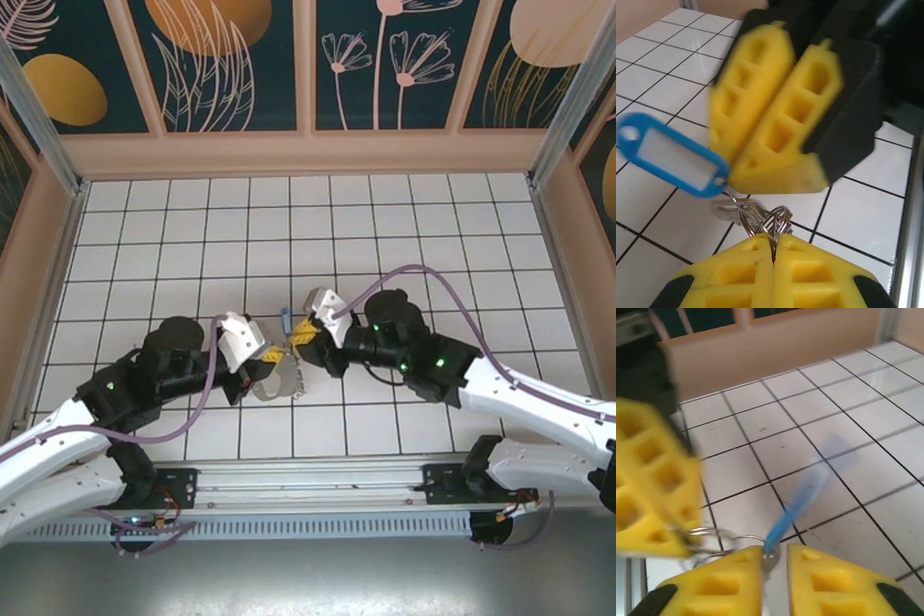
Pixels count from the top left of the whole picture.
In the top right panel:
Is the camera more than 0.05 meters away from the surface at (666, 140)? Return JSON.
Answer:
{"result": true}
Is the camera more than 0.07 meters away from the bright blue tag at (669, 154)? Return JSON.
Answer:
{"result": true}
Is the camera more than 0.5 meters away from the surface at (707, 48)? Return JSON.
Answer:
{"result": true}
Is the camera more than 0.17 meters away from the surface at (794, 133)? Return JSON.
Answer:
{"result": false}
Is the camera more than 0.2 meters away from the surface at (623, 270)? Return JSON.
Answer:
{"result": true}
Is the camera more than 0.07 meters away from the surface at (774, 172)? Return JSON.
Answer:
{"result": true}
